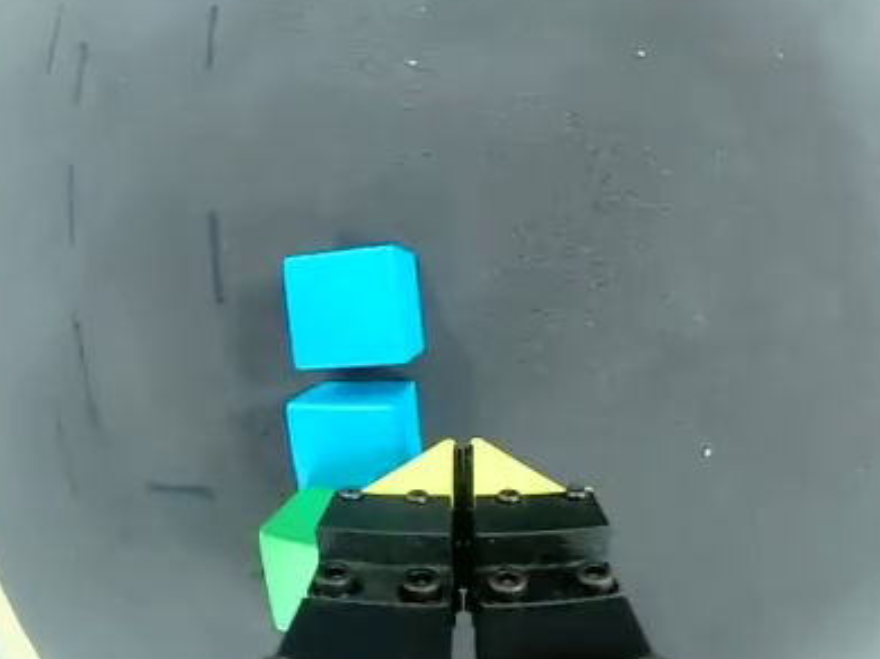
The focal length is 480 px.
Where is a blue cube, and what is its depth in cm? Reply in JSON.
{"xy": [353, 301], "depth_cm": 11.5}
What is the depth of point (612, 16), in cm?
14.3
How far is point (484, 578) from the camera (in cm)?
6.6
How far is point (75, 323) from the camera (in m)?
0.154
